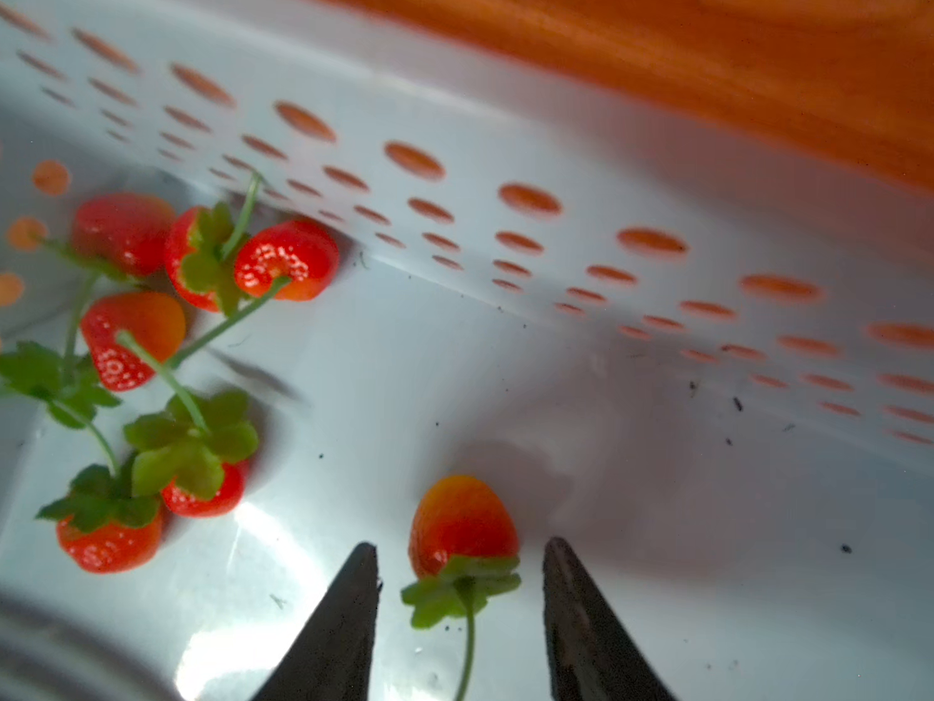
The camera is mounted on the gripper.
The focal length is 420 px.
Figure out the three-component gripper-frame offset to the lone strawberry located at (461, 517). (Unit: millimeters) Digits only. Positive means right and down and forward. [-1, -3, 10]
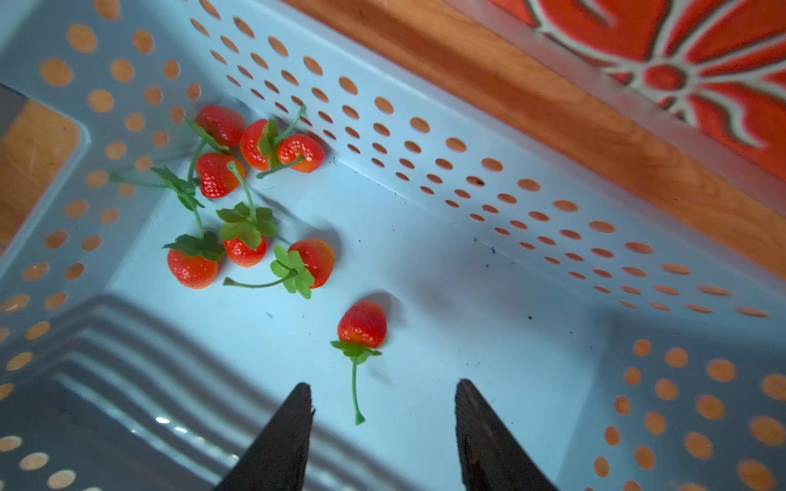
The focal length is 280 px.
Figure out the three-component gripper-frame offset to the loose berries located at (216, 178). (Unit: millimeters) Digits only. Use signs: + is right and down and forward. [-93, -49, 85]
